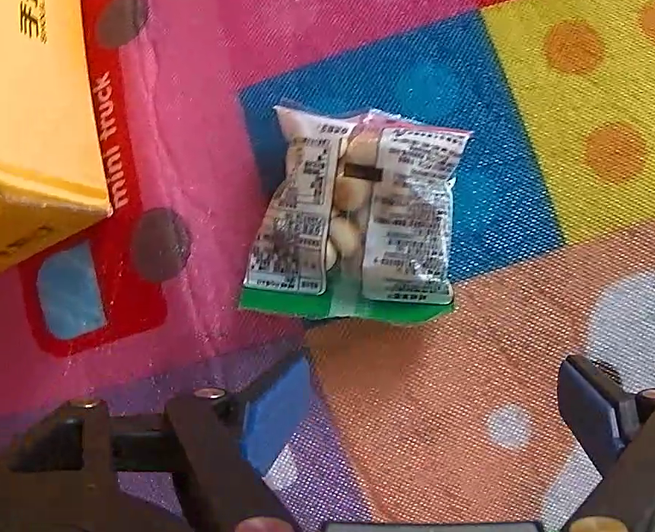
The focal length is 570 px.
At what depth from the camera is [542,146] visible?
0.636 feet

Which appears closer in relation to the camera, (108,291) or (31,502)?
(31,502)

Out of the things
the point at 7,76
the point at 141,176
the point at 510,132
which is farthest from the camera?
the point at 141,176

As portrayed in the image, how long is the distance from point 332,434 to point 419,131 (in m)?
0.11

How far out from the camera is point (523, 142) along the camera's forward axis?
196 millimetres

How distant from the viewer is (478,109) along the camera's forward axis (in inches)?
7.85

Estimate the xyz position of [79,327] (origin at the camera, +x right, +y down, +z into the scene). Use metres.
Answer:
(-0.106, 0.027, 0.228)

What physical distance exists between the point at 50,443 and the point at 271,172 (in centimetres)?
14.7

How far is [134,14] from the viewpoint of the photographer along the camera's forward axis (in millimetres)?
231

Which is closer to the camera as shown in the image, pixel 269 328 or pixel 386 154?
pixel 386 154

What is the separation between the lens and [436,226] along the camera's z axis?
0.616ft

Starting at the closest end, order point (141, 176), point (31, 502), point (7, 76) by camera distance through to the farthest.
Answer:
point (31, 502)
point (7, 76)
point (141, 176)

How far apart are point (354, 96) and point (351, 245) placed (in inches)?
2.30

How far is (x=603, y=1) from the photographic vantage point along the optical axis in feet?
0.62

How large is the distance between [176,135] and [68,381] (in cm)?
11.4

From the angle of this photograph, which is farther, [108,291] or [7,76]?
[108,291]

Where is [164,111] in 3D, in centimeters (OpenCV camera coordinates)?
(-6.9, -6.2, 22.5)

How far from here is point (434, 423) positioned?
198 mm

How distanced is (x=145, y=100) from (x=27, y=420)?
5.95 inches

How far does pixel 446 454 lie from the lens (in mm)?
196

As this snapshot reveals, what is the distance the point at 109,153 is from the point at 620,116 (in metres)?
0.20

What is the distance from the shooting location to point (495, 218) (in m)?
0.20

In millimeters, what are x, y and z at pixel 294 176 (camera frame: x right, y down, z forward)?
(-12, -30, 193)
